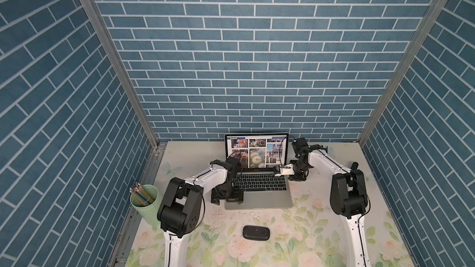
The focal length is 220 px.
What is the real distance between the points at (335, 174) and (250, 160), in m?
0.483
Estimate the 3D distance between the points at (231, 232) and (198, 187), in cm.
39.6
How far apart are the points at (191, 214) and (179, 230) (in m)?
0.055
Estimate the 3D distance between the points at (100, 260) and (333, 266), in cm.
88.6
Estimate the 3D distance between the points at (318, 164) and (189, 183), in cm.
44.0
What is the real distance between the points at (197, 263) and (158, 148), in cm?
70.2
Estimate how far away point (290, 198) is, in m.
1.014
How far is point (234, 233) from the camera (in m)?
0.899
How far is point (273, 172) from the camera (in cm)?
97.8
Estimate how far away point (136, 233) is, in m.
0.898
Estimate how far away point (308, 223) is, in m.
0.929
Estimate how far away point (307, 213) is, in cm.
96.1
